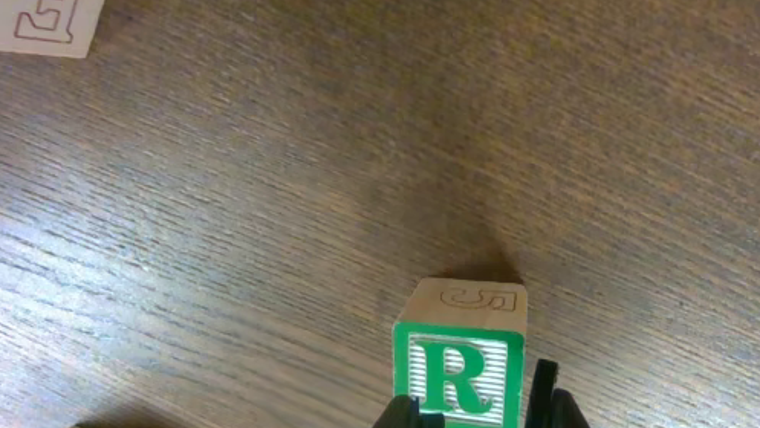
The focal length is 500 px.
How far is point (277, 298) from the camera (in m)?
0.152
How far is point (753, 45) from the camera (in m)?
0.113
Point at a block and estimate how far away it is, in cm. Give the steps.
Position in the image: (461, 326)
Edge pixels: (394, 354), (521, 364)
Span in pixels = sqrt((521 - 394)^2 + (364 - 354)^2) = 127 px
Real span: about 2.9 cm
Distance from the camera = focal length * real span / span in pixels = 500 * 2.9 / 127 = 11.4 cm
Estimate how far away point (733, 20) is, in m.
0.112
